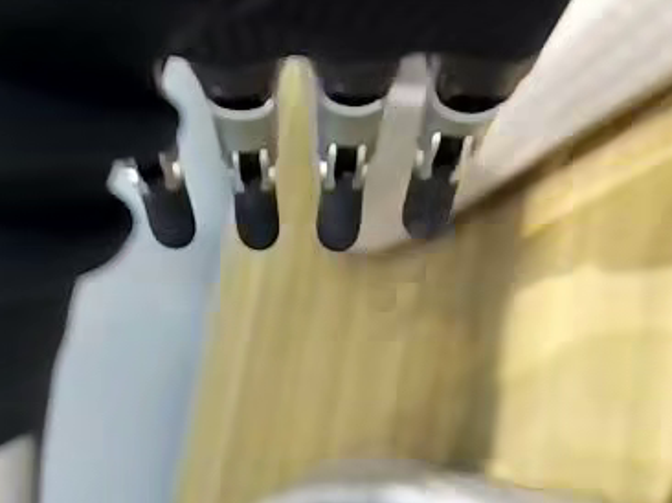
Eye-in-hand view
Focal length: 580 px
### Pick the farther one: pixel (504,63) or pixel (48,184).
pixel (504,63)

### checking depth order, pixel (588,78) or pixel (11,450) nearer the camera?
pixel (11,450)

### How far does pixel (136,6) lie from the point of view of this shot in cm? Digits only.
5.3

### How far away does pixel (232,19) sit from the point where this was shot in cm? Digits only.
7.0

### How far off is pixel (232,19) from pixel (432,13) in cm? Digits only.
2.4

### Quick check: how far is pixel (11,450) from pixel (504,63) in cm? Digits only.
8.4

